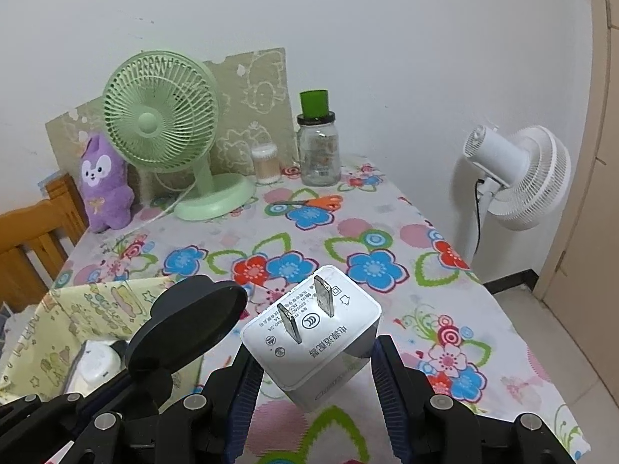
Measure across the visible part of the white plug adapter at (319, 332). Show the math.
True span ≈ 4.0 cm
Opposite edges: (268, 377), (367, 292)
Apparent span = sqrt((367 - 268)^2 + (377 - 292)^2) = 130 px
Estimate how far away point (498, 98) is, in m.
0.662
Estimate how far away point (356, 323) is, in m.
0.090
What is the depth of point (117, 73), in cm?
32.9
